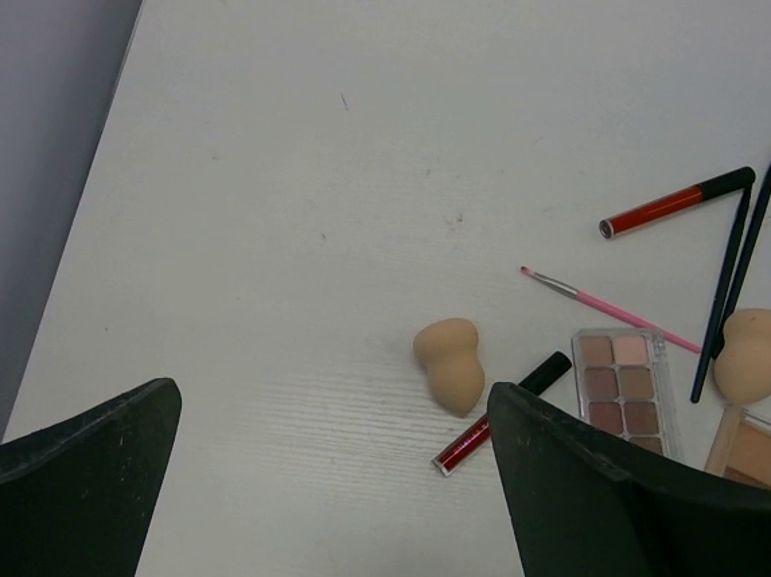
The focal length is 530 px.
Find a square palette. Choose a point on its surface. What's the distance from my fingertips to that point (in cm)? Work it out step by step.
Where the fingertips would meet: pixel (333, 390), depth ≈ 14.9 cm
Square palette: pixel (622, 375), depth ≈ 31.8 cm
Forward = object depth - fingertip depth = 31.8 - 14.9 = 16.9 cm
Right of the fingertips ≈ 17.0 cm
Down from the fingertips ≈ 1.1 cm
Straight-line distance = √(forward² + right² + down²) = √(16.9² + 17.0² + 1.1²) = 24.0 cm
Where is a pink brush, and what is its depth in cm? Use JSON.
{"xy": [563, 288], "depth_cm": 34.0}
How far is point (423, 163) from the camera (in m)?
0.381
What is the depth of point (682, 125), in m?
0.368
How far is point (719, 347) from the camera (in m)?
0.317
